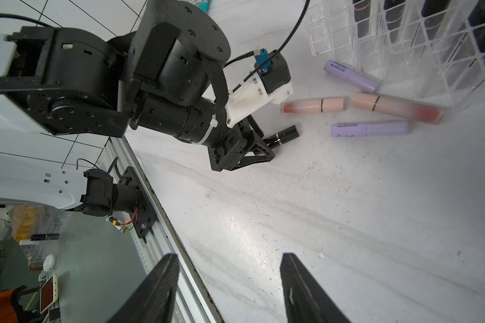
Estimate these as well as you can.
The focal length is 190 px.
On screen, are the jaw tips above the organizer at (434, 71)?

No.

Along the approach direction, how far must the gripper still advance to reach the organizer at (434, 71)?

19.0 cm.

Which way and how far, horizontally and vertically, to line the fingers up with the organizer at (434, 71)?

Right: 25.3 cm, up: 7.4 cm.

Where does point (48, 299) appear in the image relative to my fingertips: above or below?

Below.

